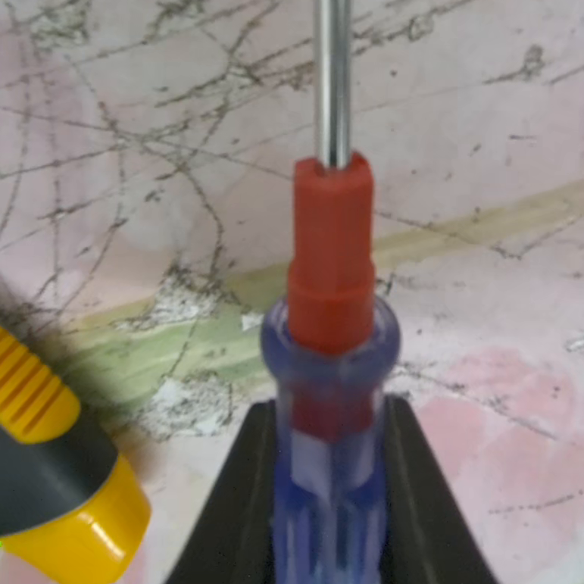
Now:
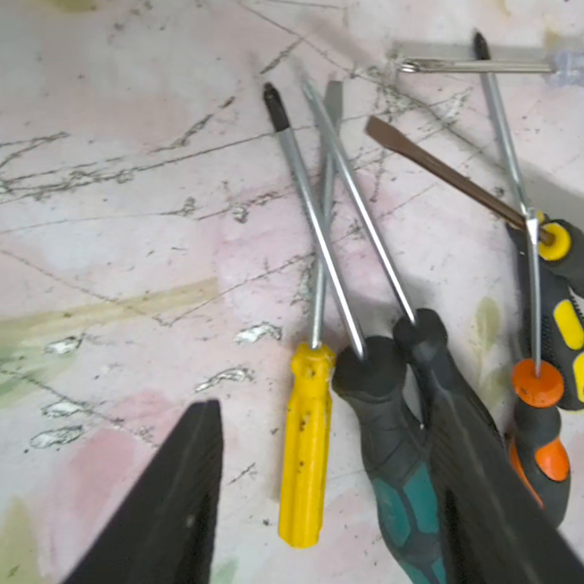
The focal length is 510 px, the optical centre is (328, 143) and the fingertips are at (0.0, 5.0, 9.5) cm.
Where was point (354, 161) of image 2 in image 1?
out of view
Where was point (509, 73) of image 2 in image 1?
out of view
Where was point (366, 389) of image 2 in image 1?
out of view
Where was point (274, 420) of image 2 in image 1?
out of view
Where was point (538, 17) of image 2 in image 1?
out of view
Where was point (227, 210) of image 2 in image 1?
out of view
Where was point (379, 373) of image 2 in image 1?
out of view
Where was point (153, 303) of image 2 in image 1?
[488, 226]
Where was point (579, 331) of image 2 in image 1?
out of view
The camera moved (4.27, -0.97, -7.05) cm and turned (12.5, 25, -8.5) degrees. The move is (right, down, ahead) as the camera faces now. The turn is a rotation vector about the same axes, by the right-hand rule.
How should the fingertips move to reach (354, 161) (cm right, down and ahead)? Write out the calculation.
Match in image 1: out of view, so can't triangulate
Depth ≈ 19.6 cm
Right of the camera = (x - centre x) * depth / focal length = (354 - 328) * 19.6 / 510 = 1.0 cm
Down from the camera = (y - centre y) * depth / focal length = (161 - 143) * 19.6 / 510 = 0.7 cm
Offset = (right, down, depth) - fingertips = (1.0, 0.7, 19.6) - (0.0, 5.0, 9.5) = (1.0, -4.3, 10.1) cm
Is that point where the fingertips would close? no
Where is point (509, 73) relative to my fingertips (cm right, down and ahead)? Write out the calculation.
Match in image 1: out of view, so can't triangulate
Depth ≈ 20.3 cm
Right of the camera ≈ 7.2 cm
Down from the camera ≈ -2.6 cm
Offset = (right, down, depth) - fingertips = (7.2, -2.6, 20.3) - (0.0, 5.0, 9.5) = (7.2, -7.6, 10.8) cm
Is that point where the fingertips would close? no
